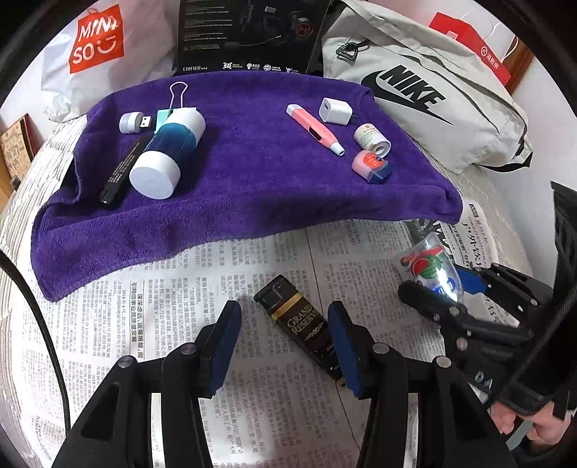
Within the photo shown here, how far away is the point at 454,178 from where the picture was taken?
10.22 inches

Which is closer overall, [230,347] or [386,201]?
[230,347]

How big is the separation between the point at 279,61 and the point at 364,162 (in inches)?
9.51

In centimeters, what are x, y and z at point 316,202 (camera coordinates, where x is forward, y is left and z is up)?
(12.9, -1.8, 2.8)

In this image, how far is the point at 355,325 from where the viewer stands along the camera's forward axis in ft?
0.305

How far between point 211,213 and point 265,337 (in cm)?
7.5

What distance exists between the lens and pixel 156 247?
0.115 metres

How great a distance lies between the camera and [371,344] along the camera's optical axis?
7.9cm

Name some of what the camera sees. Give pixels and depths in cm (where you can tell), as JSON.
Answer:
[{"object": "black box", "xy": [249, 32]}, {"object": "binder clip", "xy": [163, 117]}, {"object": "USB drive", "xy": [133, 122], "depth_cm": 14.9}, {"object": "Miniso bag", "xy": [97, 39]}, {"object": "pink pen", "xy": [313, 128], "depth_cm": 19.4}, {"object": "Nike bag", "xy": [426, 90], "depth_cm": 19.8}]

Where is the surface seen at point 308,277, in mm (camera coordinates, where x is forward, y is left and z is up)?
(141, -15, -18)

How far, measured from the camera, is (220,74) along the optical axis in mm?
188

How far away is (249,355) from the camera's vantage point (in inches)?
4.45

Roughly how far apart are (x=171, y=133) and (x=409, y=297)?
0.664 ft

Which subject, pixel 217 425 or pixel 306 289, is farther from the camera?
pixel 306 289

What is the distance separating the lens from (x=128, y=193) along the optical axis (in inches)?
5.34

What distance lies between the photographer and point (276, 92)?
0.726ft

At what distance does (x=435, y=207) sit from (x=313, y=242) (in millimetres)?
134

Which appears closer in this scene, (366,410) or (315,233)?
(366,410)
